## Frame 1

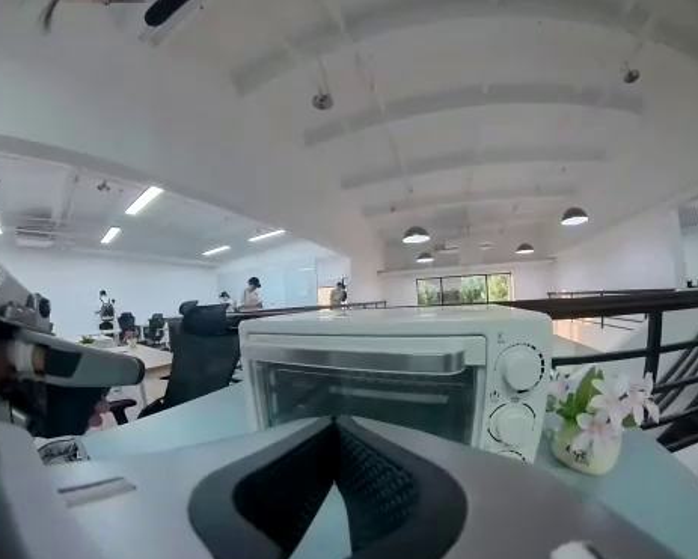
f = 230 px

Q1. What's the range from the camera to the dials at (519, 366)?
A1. ~0.19 metres

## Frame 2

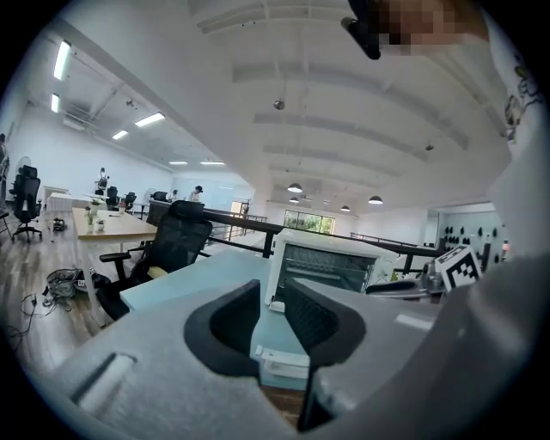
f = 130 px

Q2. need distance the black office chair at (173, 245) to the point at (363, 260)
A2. ~1.21 metres

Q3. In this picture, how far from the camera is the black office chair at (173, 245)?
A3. ~0.85 metres

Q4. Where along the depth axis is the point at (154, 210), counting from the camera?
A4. ~1.17 metres

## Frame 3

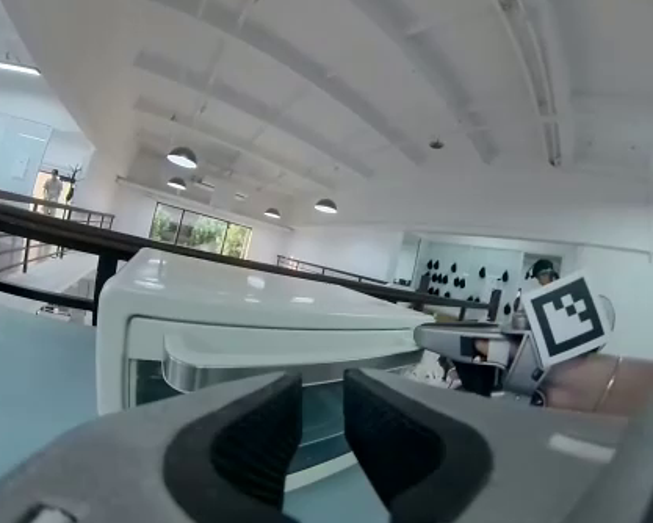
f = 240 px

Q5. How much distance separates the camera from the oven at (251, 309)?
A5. ~0.18 metres

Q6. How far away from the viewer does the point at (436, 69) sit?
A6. ~2.28 metres

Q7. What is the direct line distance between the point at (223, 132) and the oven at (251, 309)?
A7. ~5.35 metres

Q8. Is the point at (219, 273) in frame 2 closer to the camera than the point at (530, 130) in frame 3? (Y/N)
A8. Y

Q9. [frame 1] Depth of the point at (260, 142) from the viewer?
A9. ~2.64 metres

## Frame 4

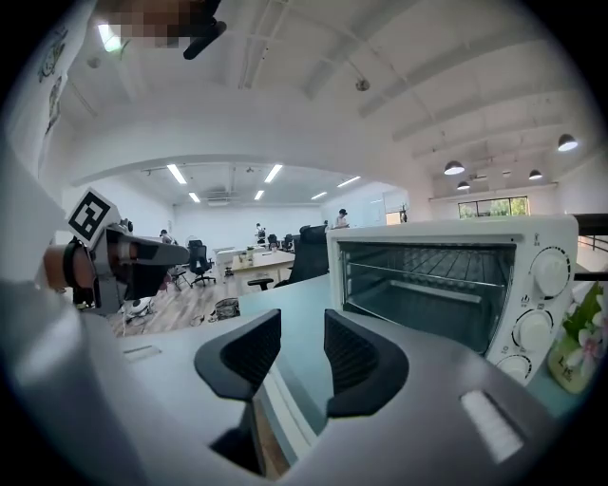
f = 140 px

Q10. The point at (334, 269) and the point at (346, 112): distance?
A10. ~3.64 metres

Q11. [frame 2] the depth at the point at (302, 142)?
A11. ~3.64 metres

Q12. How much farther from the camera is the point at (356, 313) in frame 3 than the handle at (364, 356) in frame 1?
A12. 0.04 metres

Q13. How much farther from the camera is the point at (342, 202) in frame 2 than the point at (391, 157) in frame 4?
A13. 2.42 metres

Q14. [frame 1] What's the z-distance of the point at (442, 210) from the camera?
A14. ~5.07 metres

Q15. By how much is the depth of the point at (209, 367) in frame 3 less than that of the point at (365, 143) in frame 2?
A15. 2.87 metres

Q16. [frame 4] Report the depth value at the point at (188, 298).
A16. ~2.27 metres

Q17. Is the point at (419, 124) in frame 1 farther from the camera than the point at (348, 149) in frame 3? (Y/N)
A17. N

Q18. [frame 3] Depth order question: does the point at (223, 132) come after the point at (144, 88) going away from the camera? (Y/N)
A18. Y

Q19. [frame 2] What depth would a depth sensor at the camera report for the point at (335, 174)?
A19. ~4.82 metres

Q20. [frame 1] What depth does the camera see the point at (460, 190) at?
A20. ~4.52 metres

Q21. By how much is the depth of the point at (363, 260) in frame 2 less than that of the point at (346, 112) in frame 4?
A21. 2.02 metres

